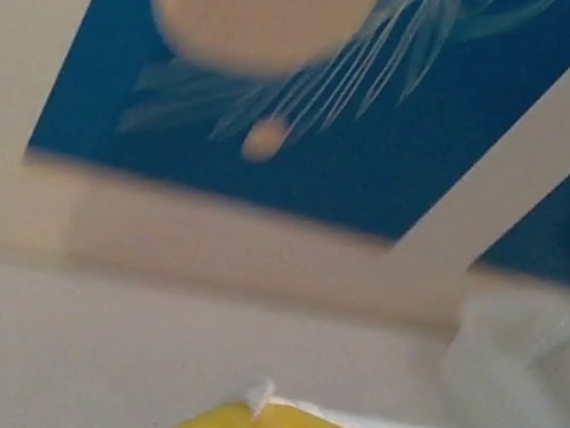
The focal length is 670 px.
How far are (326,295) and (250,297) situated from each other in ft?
0.315

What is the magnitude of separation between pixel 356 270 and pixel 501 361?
10.55 inches

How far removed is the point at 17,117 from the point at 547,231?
0.613m

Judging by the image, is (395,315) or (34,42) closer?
(34,42)

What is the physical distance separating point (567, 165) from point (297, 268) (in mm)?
309

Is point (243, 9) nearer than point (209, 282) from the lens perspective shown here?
Yes

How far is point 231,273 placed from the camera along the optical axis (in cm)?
72.0

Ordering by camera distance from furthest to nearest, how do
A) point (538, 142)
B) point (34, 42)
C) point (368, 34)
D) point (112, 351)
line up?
point (538, 142) → point (112, 351) → point (368, 34) → point (34, 42)

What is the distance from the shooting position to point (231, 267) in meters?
0.710

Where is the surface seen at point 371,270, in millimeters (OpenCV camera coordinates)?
(99, 65, 779)

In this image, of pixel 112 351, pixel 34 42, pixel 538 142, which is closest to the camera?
pixel 34 42

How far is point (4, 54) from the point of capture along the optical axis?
461 mm

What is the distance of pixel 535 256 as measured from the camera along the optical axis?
849 mm

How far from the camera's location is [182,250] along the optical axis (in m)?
0.671

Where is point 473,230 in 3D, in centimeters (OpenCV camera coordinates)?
(21.3, 1.8, 77.0)

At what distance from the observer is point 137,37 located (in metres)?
0.479

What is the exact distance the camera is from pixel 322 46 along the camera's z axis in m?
0.526

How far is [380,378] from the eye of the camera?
79.0cm

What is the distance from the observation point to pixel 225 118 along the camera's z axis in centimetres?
55.8

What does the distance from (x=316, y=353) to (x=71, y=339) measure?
0.284m

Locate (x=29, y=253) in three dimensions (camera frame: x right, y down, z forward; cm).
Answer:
(-24.4, 3.8, 62.0)

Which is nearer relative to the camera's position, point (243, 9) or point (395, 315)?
point (243, 9)

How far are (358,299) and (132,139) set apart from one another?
1.260ft
